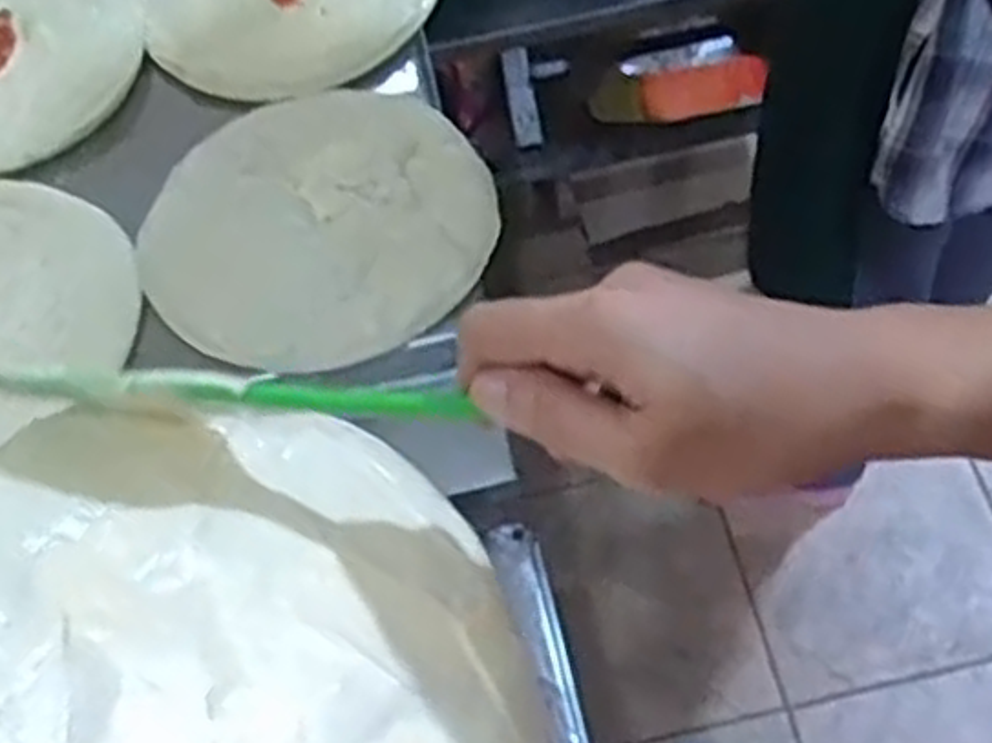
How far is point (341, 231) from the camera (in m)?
0.692
